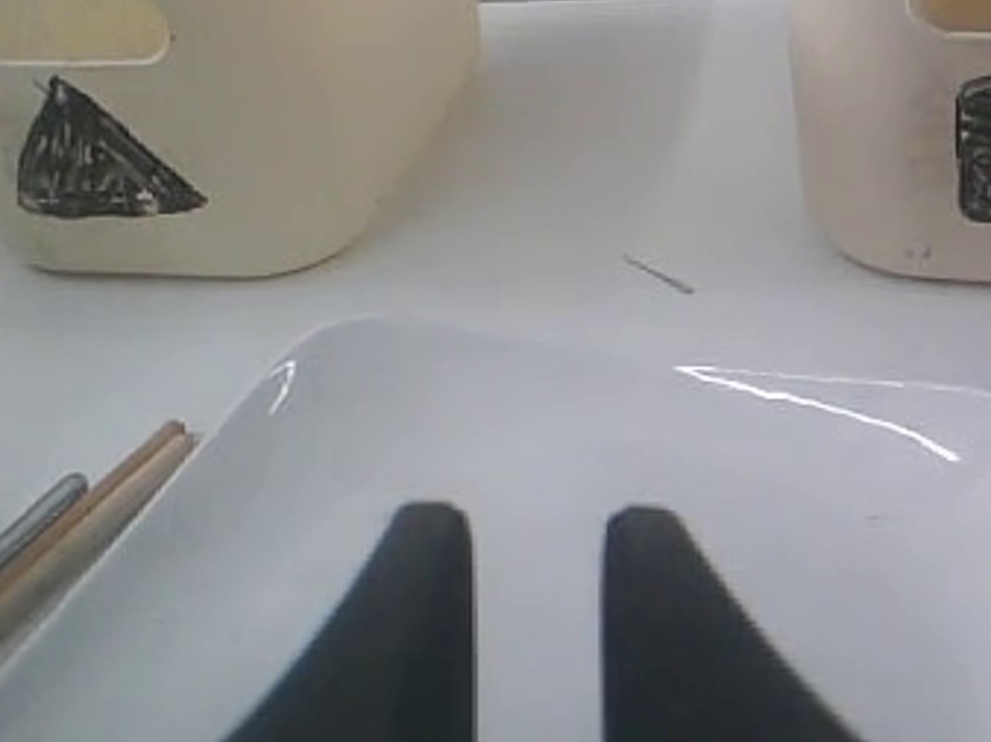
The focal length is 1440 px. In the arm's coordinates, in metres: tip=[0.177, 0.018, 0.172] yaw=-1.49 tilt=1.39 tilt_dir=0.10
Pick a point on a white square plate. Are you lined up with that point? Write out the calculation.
White square plate: at (851, 544)
Going straight down, the gripper lands: below the picture
Error right in the picture ≈ 0.065 m
Error up in the picture ≈ 0.206 m
Picture right, in the arm's axes = (cos(yaw), sin(yaw)) = (cos(-1.49), sin(-1.49)) = (0.081, -0.997)
Picture up, in the arm's axes = (-sin(yaw), cos(yaw)) = (0.997, 0.081)
Move = error right × picture right + error up × picture up = 0.065 × (0.081, -0.997) + 0.206 × (0.997, 0.081) = (0.211, -0.048) m
New position = tip + move = (0.177, 0.018) + (0.211, -0.048) = (0.388, -0.030) m
Distance to move = √(0.211² + (-0.048)²) = 0.216 m
Lined up (within 0.02 m)? 0.216 ≥ 0.02, so no
